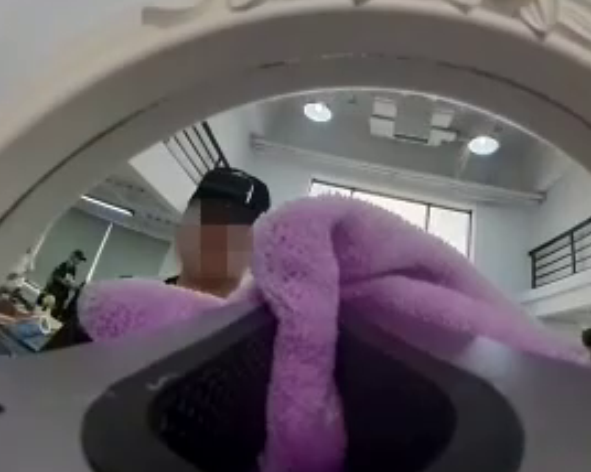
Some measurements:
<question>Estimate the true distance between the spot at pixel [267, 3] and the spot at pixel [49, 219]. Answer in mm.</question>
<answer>176</answer>
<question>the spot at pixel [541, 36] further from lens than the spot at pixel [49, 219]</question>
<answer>No.</answer>
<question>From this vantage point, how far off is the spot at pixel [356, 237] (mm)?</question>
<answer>102</answer>
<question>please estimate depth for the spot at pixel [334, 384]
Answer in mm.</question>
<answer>109</answer>
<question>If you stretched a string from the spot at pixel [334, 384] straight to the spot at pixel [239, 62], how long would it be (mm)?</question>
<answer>152</answer>
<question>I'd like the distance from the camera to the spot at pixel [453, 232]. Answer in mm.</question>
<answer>5750</answer>
